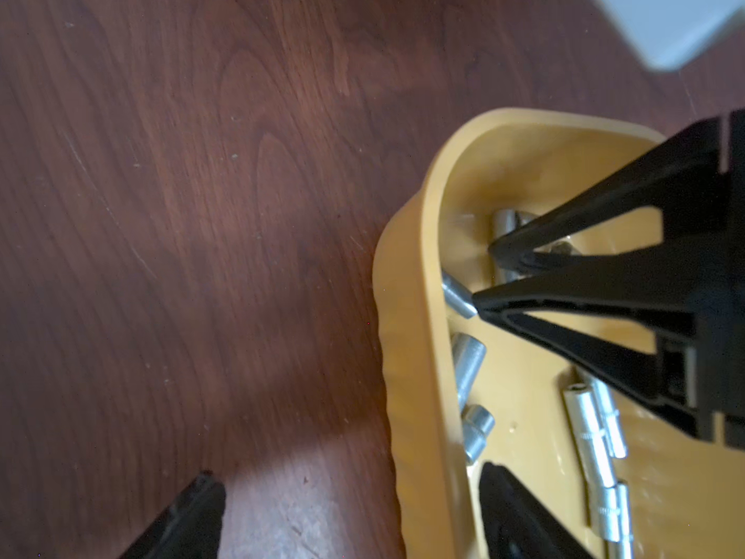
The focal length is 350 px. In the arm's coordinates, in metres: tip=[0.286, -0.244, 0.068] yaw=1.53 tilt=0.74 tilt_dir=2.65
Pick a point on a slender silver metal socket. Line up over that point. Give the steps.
Slender silver metal socket: at (455, 292)
Spot straight below the gripper: (309, 429)
Offset right in the image ~ 0.067 m
Offset up in the image ~ 0.054 m
Image right, in the arm's axes = (cos(yaw), sin(yaw)) = (cos(1.53), sin(1.53)) = (0.041, 0.999)
Image up, in the arm's axes = (-sin(yaw), cos(yaw)) = (-0.999, 0.041)
Move = offset right * image right + offset up * image up = 0.067 * (0.041, 0.999) + 0.054 * (-0.999, 0.041) = (-0.051, 0.069) m
Target = tip + move = (0.286, -0.244) + (-0.051, 0.069) = (0.235, -0.175) m
Length of the move = sqrt((-0.051)**2 + 0.069**2) = 0.086 m
Lined up before the move (within 0.02 m)? 0.086 >= 0.02, so no
